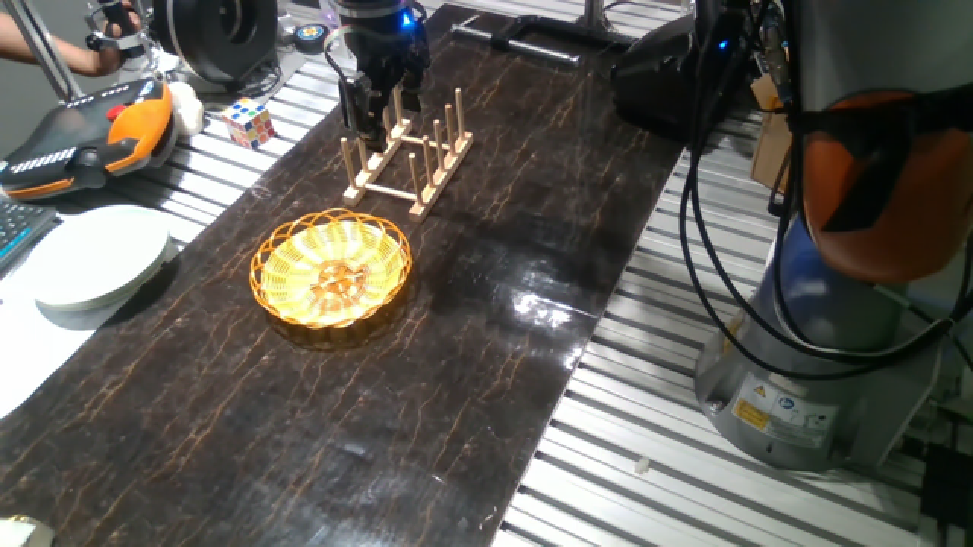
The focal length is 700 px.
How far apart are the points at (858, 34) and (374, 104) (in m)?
0.472
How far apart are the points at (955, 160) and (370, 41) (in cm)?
51.5
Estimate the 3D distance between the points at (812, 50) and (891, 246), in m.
0.145
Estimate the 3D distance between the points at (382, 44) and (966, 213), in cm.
52.3
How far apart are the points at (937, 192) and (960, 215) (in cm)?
2.3
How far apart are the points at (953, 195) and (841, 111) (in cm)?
8.8
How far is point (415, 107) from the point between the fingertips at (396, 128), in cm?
4.4
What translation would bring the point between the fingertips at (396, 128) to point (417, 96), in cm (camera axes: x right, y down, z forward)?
2.4, -4.0, 0.9
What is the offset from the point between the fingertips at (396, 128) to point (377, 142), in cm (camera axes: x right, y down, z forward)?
-1.5, 2.4, -4.4
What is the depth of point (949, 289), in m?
0.487
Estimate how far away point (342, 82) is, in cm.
71.8
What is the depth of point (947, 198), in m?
0.455
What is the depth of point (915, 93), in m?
0.442
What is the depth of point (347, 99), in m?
0.729
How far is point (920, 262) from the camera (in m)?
0.477
